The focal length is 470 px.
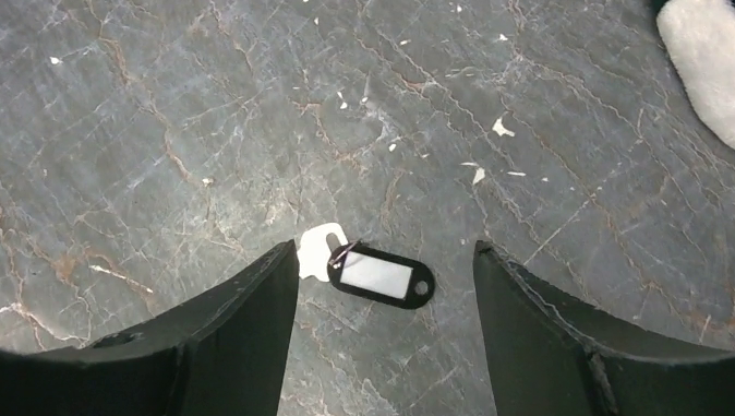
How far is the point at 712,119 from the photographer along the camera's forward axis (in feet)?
0.660

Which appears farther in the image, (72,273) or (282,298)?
(72,273)

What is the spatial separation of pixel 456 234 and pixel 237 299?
0.434 ft

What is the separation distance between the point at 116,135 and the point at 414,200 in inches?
5.90

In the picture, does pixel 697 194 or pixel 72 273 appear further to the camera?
pixel 72 273

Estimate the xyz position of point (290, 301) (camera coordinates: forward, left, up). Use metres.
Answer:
(0.140, 0.022, -0.027)

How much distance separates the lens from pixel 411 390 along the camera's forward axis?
0.205m

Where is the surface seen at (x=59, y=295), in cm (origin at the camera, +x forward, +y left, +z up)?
(22.6, 14.3, -4.1)

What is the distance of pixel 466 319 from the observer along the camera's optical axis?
20.7cm

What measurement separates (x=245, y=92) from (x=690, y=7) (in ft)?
0.666

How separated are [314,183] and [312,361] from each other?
0.080m

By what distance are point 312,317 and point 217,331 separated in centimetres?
13.3

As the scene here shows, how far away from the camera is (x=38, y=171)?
9.32 inches

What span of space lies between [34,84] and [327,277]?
181 mm

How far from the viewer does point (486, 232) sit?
212 mm

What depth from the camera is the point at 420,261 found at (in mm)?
212

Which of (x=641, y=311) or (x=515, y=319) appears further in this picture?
(x=641, y=311)

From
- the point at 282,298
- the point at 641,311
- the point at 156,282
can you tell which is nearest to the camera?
the point at 282,298

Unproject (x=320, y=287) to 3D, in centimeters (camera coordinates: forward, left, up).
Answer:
(21.5, 2.1, -3.6)

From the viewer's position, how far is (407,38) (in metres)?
0.229

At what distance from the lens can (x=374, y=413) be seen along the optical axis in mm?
205

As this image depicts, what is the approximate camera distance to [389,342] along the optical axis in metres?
0.208

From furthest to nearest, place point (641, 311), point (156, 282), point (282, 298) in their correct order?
point (156, 282) > point (641, 311) > point (282, 298)
